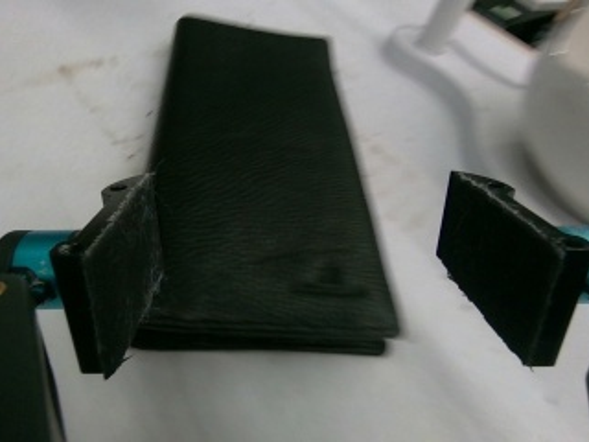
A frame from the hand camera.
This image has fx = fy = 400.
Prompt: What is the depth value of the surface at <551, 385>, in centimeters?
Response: 15.8 cm

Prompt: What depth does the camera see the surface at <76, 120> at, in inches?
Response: 7.1 in

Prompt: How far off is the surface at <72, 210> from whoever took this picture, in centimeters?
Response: 15.0 cm

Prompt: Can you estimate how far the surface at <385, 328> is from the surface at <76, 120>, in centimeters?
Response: 16.2 cm

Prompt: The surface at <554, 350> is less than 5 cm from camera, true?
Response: no

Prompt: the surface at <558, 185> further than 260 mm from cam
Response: no

